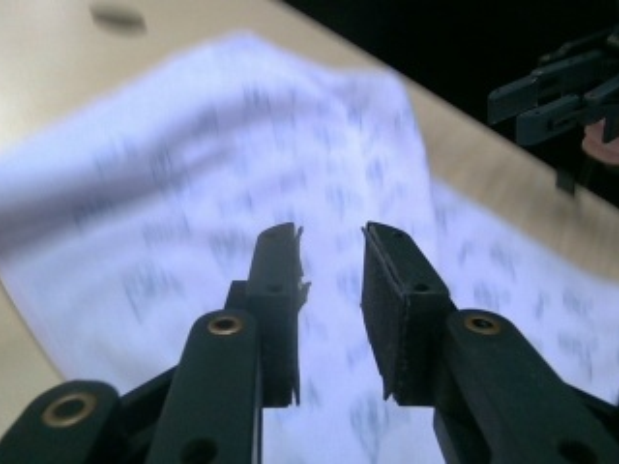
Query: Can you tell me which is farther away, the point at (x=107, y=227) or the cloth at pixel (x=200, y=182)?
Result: the cloth at pixel (x=200, y=182)
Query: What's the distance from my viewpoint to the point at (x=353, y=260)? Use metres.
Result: 0.274 metres
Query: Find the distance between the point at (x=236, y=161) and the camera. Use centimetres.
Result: 30.4 centimetres
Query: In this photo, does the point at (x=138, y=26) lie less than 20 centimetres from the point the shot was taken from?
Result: no
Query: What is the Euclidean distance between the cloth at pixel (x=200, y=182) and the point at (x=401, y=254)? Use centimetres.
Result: 20.8 centimetres
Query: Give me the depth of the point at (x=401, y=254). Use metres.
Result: 0.092 metres
